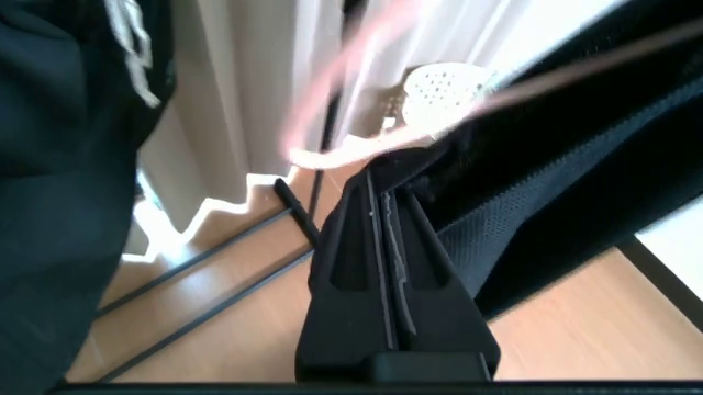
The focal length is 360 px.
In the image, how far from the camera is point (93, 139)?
1.076 ft

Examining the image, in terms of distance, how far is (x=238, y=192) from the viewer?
1.08 m

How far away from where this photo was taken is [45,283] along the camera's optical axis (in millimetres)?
336

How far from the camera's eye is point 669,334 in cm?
123.6

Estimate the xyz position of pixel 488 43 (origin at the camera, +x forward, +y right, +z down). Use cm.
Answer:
(125.6, 49.5, -55.0)

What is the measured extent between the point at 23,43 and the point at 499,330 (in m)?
1.26

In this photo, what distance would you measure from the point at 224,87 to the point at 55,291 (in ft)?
1.56

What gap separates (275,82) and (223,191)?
16.14 inches

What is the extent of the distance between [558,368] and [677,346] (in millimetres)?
482

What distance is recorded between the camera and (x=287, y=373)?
0.96 m

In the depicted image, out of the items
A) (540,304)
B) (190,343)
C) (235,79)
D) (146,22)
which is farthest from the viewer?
(540,304)

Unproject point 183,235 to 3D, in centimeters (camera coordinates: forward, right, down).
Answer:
(107.8, -50.1, 11.4)

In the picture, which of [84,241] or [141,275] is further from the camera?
[141,275]

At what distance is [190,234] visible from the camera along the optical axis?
3.584 ft

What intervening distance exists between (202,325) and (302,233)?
39.3cm

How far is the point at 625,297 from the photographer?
127.5 cm

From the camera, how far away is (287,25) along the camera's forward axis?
674 mm

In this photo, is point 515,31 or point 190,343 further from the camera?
point 515,31

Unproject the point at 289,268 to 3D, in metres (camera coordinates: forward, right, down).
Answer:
(1.097, -0.183, 0.217)

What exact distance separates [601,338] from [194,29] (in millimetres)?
1461

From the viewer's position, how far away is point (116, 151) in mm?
379

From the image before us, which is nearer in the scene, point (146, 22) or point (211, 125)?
point (146, 22)

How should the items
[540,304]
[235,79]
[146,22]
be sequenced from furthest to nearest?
[540,304]
[235,79]
[146,22]
